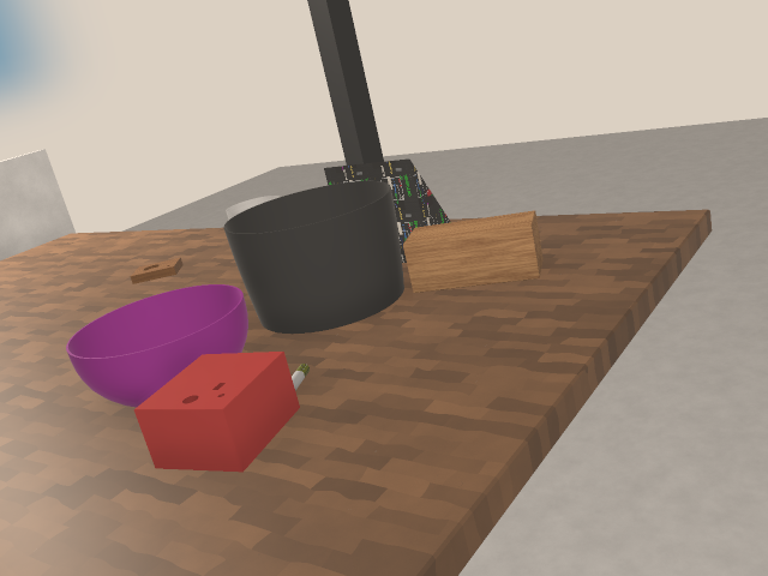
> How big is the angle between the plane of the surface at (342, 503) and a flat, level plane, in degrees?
0
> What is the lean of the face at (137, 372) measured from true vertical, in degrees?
7
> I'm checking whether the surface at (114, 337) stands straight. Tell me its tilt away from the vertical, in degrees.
13
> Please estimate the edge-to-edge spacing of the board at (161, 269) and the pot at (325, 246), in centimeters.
30
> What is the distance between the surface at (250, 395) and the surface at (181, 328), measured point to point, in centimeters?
27
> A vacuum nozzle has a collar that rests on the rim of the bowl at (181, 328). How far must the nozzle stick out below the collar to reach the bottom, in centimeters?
7
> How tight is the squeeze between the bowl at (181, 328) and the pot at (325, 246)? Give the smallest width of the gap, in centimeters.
3
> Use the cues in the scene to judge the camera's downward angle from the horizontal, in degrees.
19
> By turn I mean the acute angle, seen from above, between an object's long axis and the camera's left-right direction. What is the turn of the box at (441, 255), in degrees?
15
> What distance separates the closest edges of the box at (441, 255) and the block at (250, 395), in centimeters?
25
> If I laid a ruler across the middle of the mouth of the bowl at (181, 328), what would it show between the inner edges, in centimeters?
17
